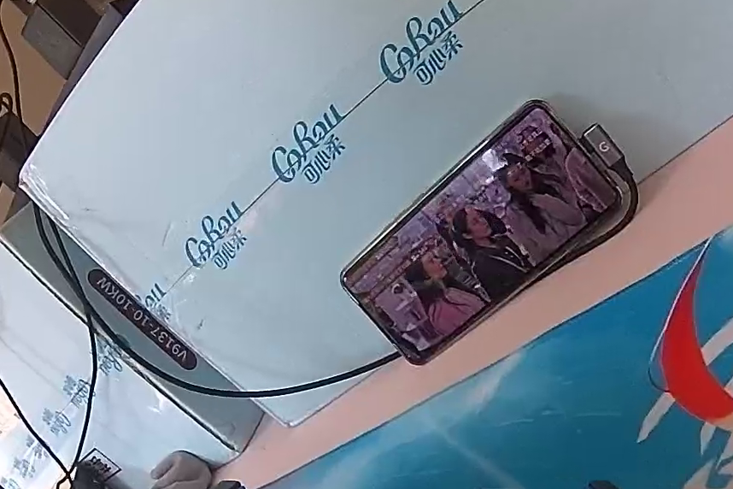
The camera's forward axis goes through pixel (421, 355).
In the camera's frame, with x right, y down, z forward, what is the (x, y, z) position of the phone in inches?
(2.6, -3.1, 13.2)
